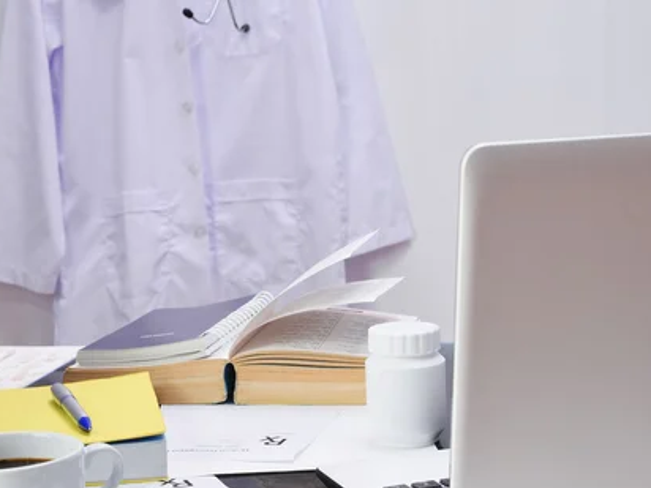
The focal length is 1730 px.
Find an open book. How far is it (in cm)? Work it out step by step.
Position in the image: (252, 346)
Edge pixels: (65, 375), (410, 318)
Size in the image = √((410 - 65)² + (375 - 318)²) = 350 px
Real size ≈ 28.4 cm
Distance from the camera = focal length · real size / size in the image = 1730 · 28.4 / 350 = 140.4 cm
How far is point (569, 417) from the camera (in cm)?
89.6
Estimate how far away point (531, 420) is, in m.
0.89
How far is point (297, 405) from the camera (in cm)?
137.9
